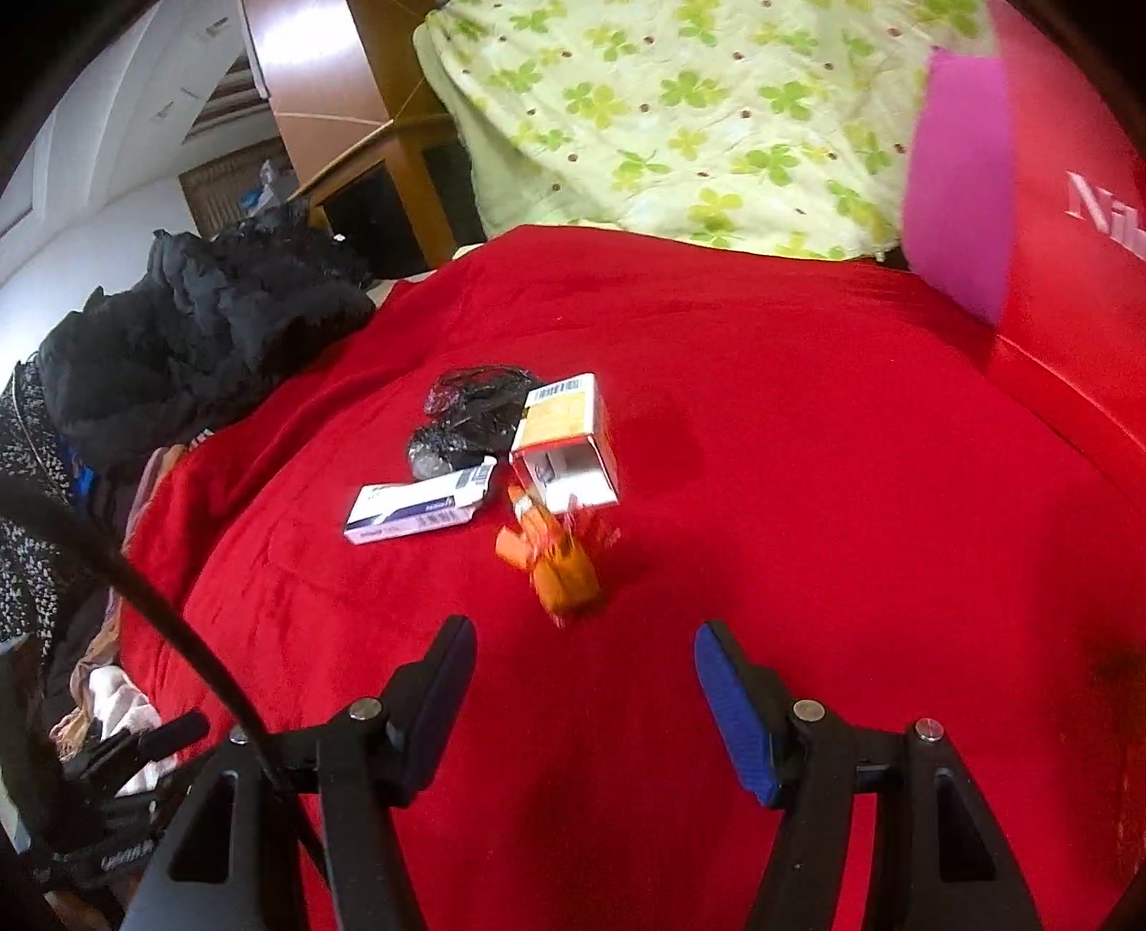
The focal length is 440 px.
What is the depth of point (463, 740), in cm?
17.3
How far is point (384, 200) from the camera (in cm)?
76.0
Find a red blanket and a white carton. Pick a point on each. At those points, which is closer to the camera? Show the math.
Red blanket: pixel (829, 483), depth ≈ 21.7 cm
White carton: pixel (384, 512), depth ≈ 28.5 cm
Depths: 21.7 < 28.5
Answer: red blanket
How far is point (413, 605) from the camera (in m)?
0.243
